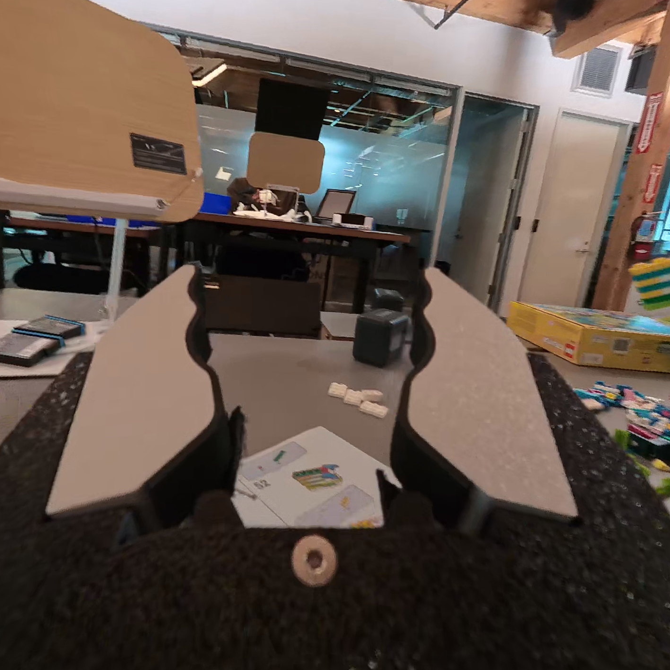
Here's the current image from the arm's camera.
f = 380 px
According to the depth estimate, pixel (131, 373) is 8.1 cm from the camera.
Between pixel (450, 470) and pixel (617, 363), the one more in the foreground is pixel (450, 470).
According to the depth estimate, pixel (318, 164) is 166.8 cm from the camera.
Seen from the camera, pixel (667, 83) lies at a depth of 296.1 cm.
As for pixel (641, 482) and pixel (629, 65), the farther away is pixel (629, 65).
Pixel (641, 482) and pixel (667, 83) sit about 432.3 cm from each other.
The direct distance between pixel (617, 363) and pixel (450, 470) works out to 69.1 cm.
